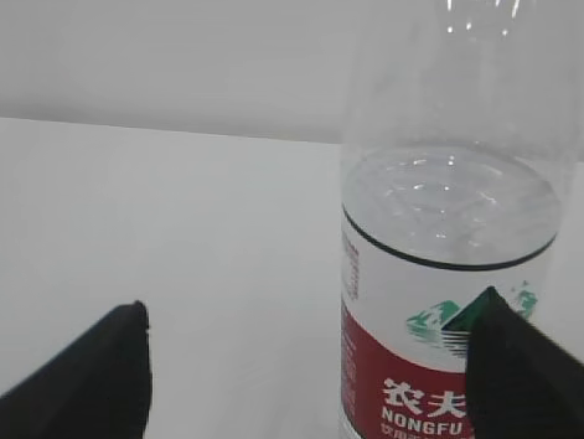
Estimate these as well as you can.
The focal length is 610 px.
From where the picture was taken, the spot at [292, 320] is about 0.313 meters away.
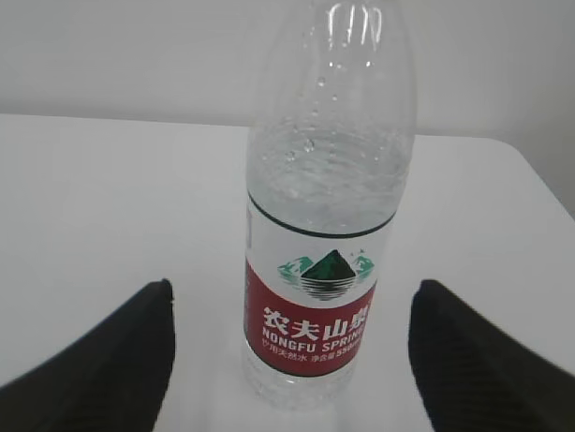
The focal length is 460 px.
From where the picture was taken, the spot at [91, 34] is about 0.445 meters away.
